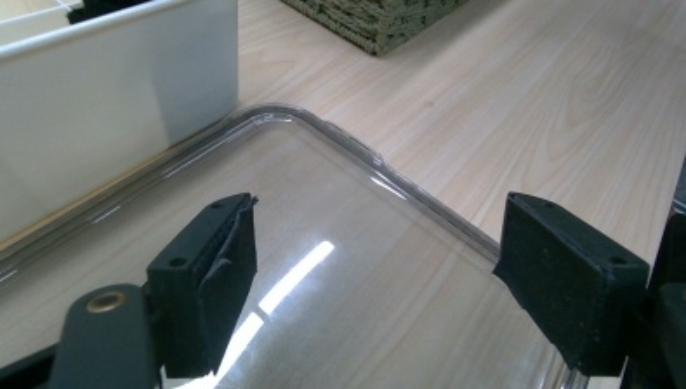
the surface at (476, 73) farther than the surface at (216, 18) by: 4.6 inches
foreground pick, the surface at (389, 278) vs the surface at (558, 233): the surface at (558, 233)
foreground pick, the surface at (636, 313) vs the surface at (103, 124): the surface at (636, 313)
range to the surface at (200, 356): 2.7 inches
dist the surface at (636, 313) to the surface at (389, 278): 4.3 inches
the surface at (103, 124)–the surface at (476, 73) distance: 9.3 inches
